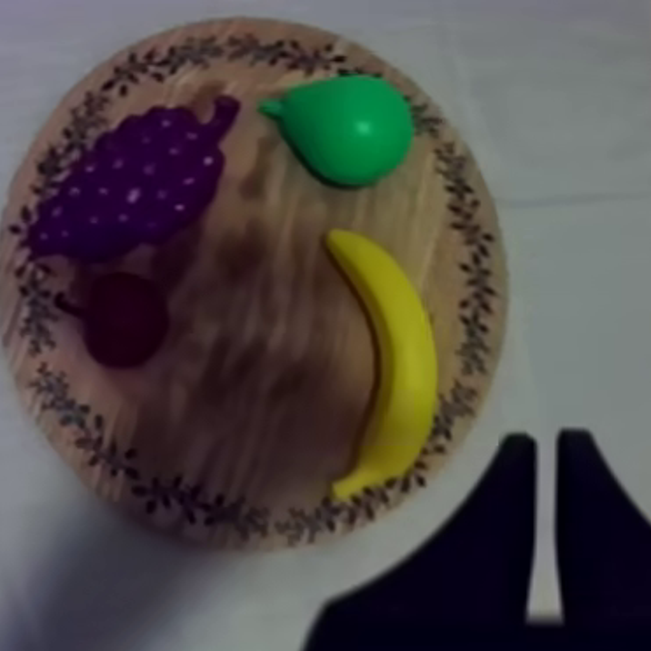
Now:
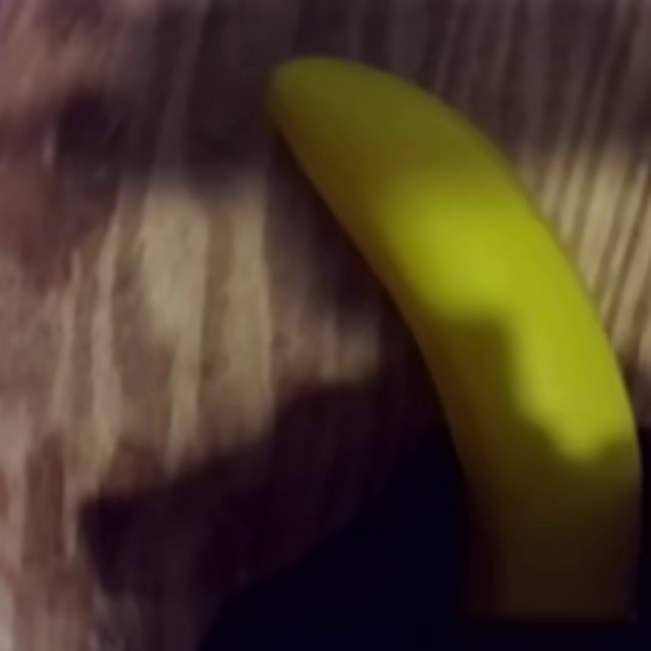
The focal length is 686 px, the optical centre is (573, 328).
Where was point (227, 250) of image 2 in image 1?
[301, 281]
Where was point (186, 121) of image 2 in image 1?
[291, 237]
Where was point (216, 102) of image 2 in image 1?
[301, 233]
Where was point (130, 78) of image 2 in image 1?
[273, 219]
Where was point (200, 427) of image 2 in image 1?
[283, 338]
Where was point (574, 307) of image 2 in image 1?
[410, 299]
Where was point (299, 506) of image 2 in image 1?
[312, 371]
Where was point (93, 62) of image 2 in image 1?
[260, 210]
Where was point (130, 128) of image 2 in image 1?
[272, 236]
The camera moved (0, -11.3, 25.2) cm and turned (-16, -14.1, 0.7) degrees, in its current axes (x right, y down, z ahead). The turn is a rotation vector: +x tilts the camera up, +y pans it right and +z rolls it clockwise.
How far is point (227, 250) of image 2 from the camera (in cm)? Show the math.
Same point in image 1: (301, 281)
Lens distortion: too large to triangulate
Estimated depth ≈ 11.2 cm
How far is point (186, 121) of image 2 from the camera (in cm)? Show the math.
Same point in image 1: (291, 237)
Lens distortion: too large to triangulate
Estimated depth ≈ 10.6 cm
